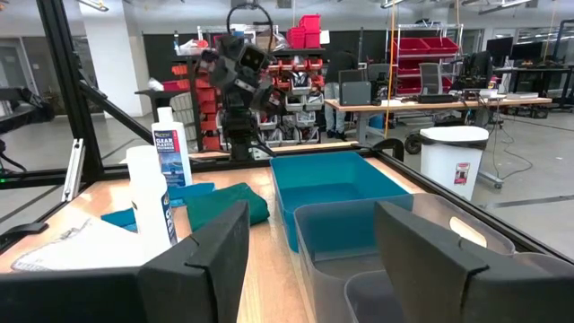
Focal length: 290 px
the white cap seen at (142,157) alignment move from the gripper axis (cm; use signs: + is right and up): (-15.1, -3.6)
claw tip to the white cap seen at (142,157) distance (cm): 22.6
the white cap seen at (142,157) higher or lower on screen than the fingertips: higher
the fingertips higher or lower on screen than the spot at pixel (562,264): higher
